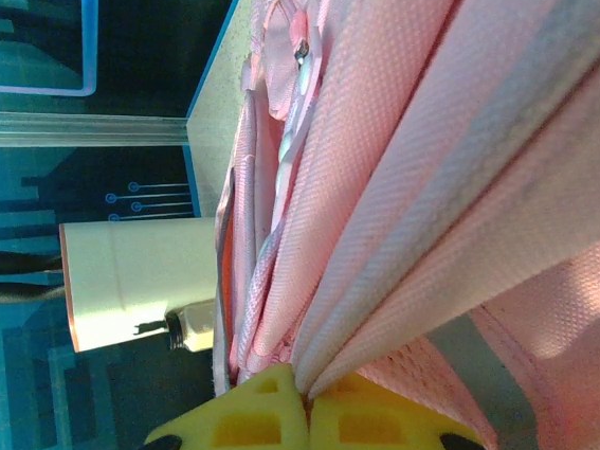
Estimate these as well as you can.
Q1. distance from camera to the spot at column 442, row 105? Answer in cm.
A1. 6.2 centimeters

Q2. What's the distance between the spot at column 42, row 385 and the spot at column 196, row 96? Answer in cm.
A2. 50.0 centimeters

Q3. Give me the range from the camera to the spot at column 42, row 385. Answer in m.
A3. 0.590 meters

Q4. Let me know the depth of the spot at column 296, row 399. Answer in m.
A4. 0.074 meters

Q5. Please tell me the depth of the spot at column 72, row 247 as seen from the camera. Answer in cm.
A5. 45.7 centimeters

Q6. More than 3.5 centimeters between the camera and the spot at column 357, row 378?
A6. Yes

